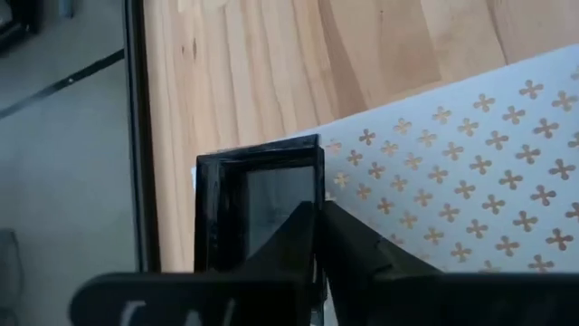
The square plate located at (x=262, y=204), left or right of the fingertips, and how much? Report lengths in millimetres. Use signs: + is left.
23
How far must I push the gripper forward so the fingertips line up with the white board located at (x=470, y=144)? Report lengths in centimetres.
1.7
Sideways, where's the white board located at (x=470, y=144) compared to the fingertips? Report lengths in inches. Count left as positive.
-2.5
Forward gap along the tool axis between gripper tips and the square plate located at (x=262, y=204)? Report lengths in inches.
0.8
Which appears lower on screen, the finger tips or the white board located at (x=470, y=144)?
the finger tips
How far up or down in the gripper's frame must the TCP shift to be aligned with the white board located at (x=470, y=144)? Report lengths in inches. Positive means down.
-0.9
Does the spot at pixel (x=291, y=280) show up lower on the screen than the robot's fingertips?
yes
